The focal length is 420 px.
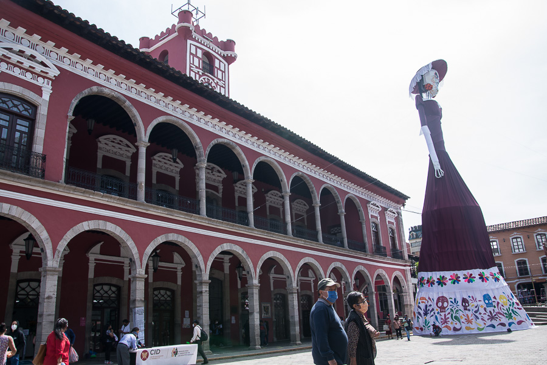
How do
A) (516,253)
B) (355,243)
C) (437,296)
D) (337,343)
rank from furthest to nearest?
1. (516,253)
2. (355,243)
3. (437,296)
4. (337,343)

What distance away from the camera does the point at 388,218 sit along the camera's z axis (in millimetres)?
26297

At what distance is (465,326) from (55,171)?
13678 millimetres

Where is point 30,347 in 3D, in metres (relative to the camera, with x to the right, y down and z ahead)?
(-6.60, 4.49, 11.52)

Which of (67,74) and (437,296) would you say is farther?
(437,296)

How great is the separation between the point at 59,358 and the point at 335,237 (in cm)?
1623

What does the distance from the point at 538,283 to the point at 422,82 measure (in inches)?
1265

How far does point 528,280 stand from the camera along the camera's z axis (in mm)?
39938

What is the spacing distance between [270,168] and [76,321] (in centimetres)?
990

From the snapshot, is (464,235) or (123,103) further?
(464,235)

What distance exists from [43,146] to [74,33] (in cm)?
324

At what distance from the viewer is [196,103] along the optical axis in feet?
47.4

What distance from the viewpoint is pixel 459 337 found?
14.1m

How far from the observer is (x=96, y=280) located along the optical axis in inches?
522

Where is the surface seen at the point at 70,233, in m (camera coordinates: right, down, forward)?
(-4.83, 1.21, 10.10)

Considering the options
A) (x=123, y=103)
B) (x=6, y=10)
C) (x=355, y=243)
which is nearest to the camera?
(x=6, y=10)

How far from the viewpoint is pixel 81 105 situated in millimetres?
13094

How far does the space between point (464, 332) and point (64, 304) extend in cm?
1291

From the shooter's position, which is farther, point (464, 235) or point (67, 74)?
point (464, 235)

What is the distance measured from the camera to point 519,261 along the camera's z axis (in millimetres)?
40812

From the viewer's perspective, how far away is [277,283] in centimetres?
2031

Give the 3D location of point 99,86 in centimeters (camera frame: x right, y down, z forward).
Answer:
(-483, -268, 1180)

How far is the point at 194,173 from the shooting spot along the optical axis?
56.4 ft
